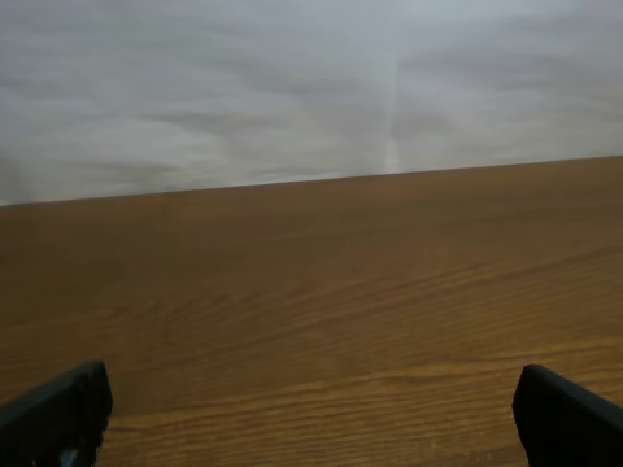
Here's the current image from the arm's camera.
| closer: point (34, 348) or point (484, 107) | point (34, 348) |
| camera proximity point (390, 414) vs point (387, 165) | point (390, 414) |
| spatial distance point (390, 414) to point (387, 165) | 45cm |
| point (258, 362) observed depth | 33cm |
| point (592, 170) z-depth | 68cm |
